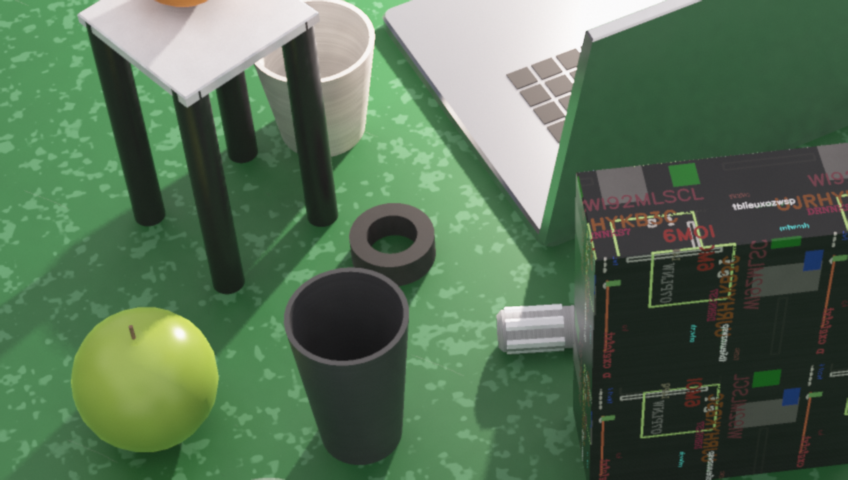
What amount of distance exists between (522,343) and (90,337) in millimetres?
251

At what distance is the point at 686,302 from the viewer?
3.026 feet

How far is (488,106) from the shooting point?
1235mm

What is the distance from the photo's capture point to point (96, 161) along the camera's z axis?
1.237m

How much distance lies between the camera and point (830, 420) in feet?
3.321

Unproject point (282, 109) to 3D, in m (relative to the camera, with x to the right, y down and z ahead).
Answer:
(-0.091, -0.084, 1.194)

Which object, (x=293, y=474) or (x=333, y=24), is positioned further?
(x=333, y=24)

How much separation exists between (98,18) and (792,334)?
43.3cm

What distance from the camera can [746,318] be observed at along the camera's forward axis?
937 mm

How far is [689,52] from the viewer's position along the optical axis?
1025mm

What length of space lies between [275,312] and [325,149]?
10.5 cm

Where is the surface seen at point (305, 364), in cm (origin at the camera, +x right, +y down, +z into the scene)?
(-6.3, 6.7, 99.2)

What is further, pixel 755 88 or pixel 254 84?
pixel 254 84

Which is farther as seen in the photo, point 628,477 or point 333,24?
point 333,24

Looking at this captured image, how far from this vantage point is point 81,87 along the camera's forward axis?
1.285 meters

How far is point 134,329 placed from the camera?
1040mm

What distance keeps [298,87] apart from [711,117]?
0.248 metres
